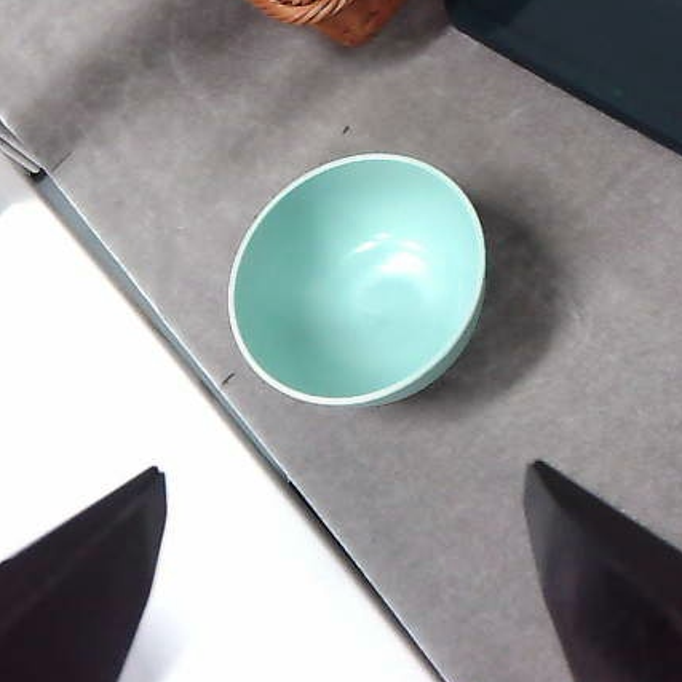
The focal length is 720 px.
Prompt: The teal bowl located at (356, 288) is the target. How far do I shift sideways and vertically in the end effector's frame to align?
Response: 0.7 centimetres to the right, 4.9 centimetres down

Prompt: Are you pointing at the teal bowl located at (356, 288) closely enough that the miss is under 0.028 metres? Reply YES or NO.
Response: NO

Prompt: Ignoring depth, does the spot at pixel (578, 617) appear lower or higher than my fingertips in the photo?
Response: Lower

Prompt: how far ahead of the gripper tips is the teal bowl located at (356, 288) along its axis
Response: Approx. 24.4 centimetres

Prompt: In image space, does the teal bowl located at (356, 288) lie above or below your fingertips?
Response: Above

